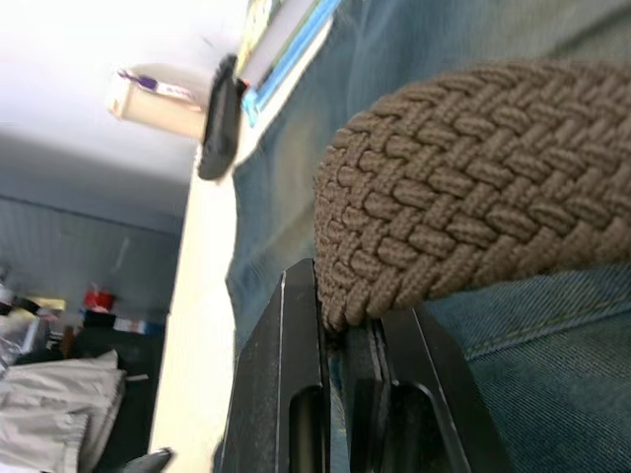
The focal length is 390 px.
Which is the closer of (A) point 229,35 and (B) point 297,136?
(B) point 297,136

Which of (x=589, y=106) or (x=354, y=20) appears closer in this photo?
(x=589, y=106)

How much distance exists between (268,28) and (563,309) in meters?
0.423

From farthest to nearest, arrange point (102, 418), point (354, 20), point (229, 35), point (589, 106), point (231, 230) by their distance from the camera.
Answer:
point (102, 418) > point (229, 35) > point (231, 230) > point (354, 20) > point (589, 106)

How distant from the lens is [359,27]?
31.2cm

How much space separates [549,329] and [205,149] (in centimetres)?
56.2

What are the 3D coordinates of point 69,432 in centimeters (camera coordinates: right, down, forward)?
(-69.3, 57.7, 107.8)

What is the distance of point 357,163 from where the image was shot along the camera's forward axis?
2.69 inches

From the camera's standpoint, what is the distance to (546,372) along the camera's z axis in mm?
124

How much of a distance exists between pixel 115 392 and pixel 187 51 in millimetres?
1035

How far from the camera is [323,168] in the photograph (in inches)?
3.03

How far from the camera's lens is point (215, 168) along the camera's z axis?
591 mm

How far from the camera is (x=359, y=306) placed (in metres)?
0.064

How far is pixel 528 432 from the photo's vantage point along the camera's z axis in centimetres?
12.3

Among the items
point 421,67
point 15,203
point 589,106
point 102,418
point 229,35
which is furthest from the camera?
point 102,418

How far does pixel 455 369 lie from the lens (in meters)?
0.061

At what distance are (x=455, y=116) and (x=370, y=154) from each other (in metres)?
0.015

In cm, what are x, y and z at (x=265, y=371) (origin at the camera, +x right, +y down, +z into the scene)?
(-0.7, 2.2, 6.0)

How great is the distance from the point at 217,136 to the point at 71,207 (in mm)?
519

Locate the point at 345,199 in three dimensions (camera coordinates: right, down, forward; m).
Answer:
(0.006, -0.006, 0.068)

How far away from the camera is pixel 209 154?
0.579 m

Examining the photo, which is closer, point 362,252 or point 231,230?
point 362,252

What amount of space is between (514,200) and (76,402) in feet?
4.564
